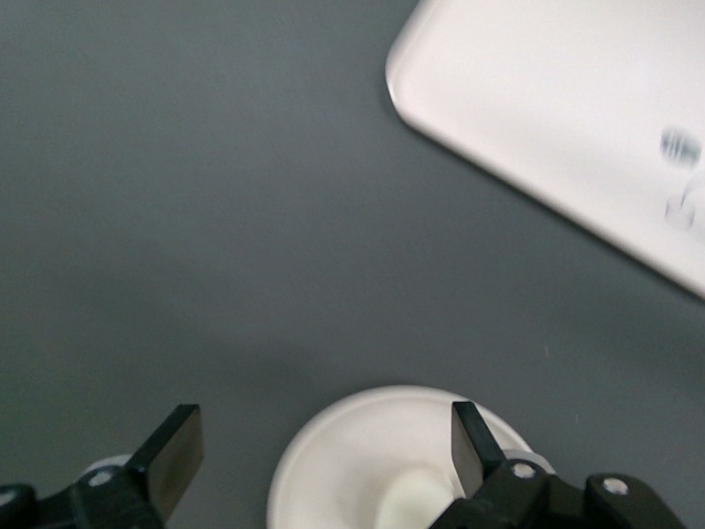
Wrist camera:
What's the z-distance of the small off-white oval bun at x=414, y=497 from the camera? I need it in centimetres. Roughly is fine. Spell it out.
Thirty-one centimetres
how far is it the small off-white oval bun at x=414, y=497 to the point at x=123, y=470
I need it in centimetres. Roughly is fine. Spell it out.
Twenty-five centimetres
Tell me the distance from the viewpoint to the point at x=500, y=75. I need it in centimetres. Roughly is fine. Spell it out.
Thirty centimetres
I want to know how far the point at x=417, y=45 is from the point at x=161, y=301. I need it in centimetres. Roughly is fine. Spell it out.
Twenty-seven centimetres
